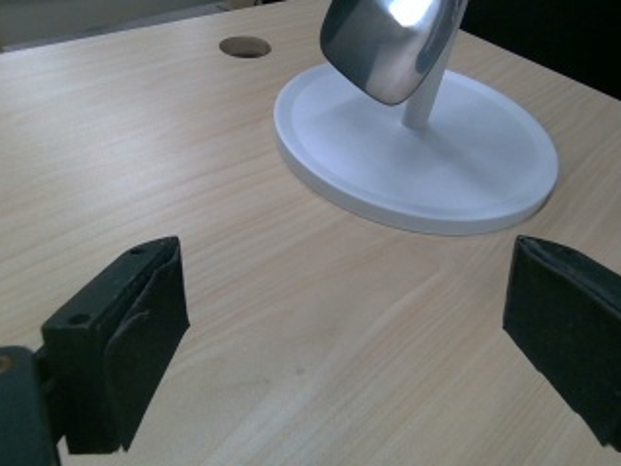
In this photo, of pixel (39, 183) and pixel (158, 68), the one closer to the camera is pixel (39, 183).
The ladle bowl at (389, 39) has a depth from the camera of 0.224 metres.
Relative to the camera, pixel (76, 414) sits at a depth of 0.064 metres.
